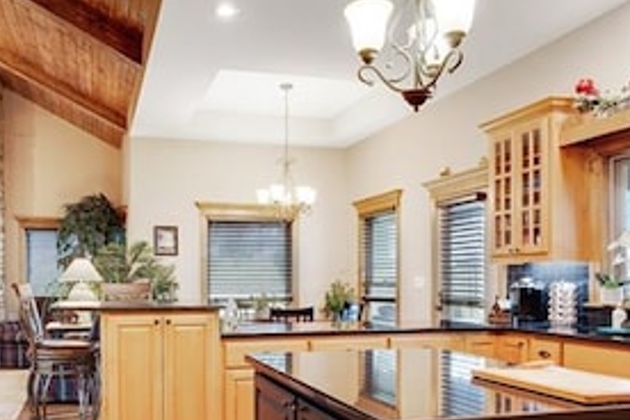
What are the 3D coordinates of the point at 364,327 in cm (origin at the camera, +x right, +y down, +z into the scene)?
(32, 84, 433)

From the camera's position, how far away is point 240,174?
26.7 ft

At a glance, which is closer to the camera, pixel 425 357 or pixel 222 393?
pixel 425 357

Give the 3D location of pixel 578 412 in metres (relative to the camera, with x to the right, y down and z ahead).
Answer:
(0.63, 0.50, 1.56)

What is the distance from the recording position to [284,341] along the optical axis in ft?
13.1

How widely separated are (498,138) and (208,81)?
8.27 ft

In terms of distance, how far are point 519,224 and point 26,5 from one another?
14.9ft

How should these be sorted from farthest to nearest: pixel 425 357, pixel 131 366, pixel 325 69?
pixel 325 69 → pixel 131 366 → pixel 425 357

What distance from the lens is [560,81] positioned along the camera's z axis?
16.3ft

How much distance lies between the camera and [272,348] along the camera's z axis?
13.0ft

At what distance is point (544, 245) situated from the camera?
4.49 m

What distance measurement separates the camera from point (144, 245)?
7.47m

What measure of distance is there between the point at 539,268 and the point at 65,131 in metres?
7.57

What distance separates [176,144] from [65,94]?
1.69 metres

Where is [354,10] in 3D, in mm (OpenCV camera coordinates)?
(126, -717, 2398)

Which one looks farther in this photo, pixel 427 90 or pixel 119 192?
pixel 119 192

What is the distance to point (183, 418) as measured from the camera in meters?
3.71

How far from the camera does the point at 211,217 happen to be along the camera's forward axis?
26.0ft

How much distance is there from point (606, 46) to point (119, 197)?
23.9ft

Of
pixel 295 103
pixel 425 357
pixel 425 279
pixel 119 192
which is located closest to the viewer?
pixel 425 357

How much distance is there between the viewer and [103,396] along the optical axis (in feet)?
11.8

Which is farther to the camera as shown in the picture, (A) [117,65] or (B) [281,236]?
(B) [281,236]

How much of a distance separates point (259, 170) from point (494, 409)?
271 inches
